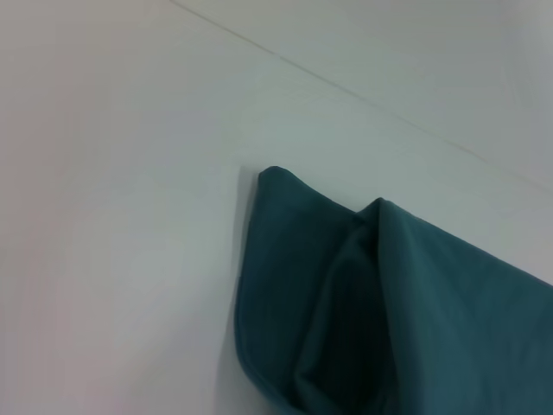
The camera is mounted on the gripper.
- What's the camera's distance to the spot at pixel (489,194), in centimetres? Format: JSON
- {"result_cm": 44.5}
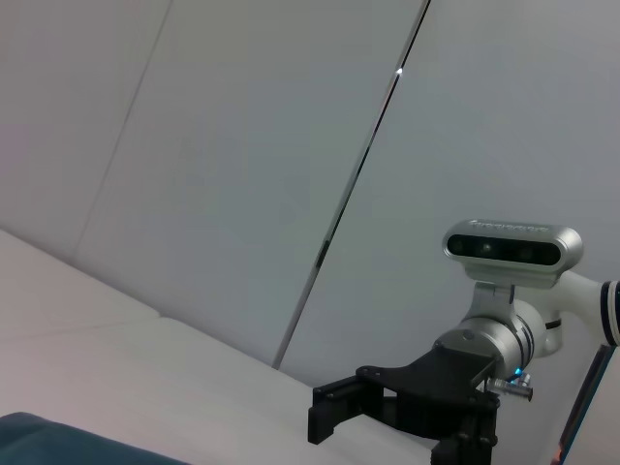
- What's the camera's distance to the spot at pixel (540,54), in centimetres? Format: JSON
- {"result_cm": 79.6}
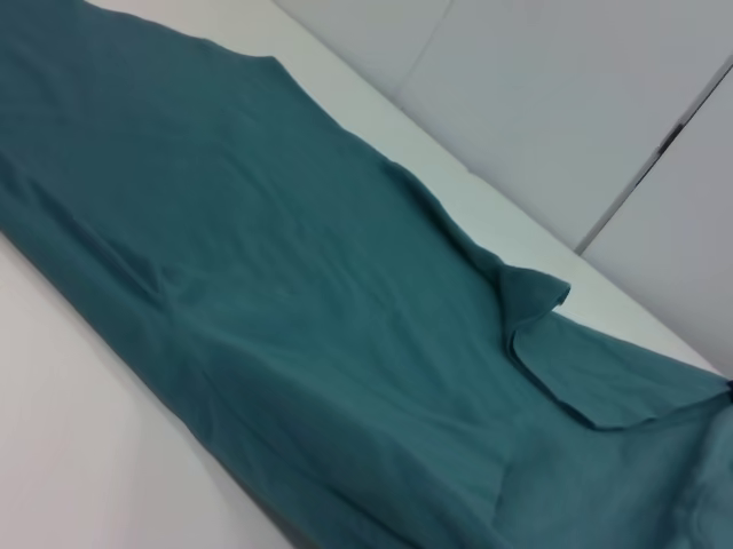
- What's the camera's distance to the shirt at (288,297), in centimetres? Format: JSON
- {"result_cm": 41.7}
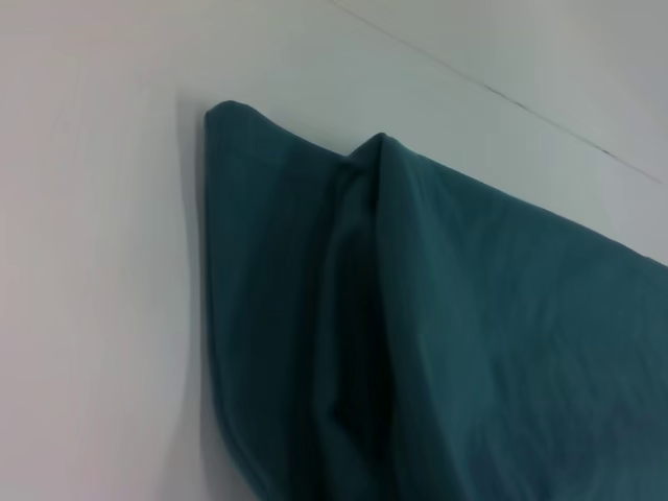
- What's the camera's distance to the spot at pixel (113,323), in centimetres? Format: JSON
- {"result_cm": 19.9}
